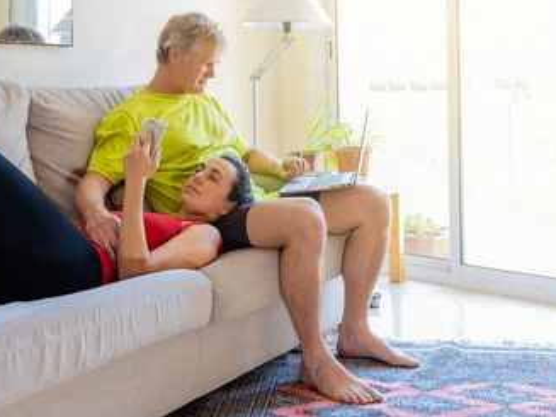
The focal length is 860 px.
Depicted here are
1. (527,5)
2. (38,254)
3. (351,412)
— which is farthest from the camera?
(527,5)

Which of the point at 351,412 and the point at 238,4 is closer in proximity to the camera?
the point at 351,412

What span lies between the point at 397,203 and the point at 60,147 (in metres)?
1.89

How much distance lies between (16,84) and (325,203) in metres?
1.03

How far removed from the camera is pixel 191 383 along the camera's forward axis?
220 cm

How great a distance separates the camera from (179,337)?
2130 mm

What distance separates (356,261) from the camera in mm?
2756

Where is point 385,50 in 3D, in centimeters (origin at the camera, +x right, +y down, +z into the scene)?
(54, -81, 449)

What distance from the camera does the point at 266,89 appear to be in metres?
4.66

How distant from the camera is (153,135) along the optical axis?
220 cm

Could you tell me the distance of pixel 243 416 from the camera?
7.53 ft

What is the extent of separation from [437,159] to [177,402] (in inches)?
99.6

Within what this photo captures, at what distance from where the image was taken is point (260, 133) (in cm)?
466

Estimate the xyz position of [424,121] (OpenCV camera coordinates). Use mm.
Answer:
(720, -430, 4378)

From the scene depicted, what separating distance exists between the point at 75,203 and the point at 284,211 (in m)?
0.62

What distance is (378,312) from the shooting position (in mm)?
3575

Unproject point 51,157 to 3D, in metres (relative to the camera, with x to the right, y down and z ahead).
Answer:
(-0.69, -0.16, 2.58)

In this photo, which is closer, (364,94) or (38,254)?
(38,254)

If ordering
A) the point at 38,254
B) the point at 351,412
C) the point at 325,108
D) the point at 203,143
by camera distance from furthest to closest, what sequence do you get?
the point at 325,108
the point at 203,143
the point at 351,412
the point at 38,254

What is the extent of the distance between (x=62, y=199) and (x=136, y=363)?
2.52ft

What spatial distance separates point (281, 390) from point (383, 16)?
2537 millimetres

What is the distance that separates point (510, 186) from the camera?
4081 millimetres

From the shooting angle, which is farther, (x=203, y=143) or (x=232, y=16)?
(x=232, y=16)
